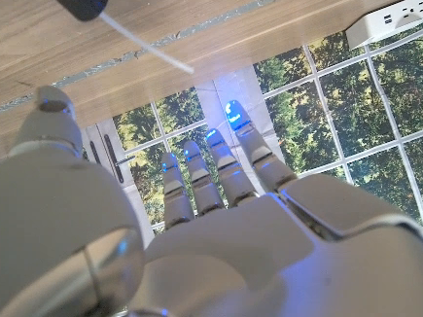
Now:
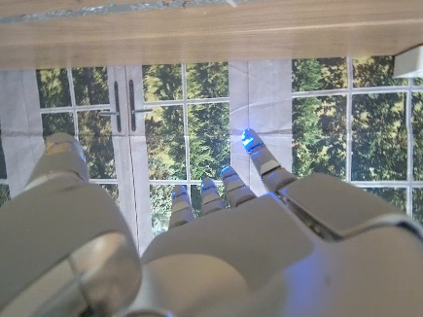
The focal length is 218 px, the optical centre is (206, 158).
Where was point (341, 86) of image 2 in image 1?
[306, 73]
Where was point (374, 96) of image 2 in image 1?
[339, 72]
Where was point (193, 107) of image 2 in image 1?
[174, 139]
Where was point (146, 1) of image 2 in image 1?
[98, 64]
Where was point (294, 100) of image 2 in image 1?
[267, 101]
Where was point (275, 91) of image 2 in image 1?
[247, 99]
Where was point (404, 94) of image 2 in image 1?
[365, 62]
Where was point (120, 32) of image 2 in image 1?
[81, 97]
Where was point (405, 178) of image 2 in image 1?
[393, 137]
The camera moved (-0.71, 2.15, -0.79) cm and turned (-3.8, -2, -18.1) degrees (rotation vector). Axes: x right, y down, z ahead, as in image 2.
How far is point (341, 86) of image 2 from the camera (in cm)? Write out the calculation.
In image 1: (306, 73)
Lens distortion: small, but non-square pixels can throw off triangulation
Depth by eye ≈ 50.5 cm
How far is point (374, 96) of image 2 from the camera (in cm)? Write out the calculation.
In image 1: (339, 72)
Lens distortion: small, but non-square pixels can throw off triangulation
Depth by eye ≈ 49.7 cm
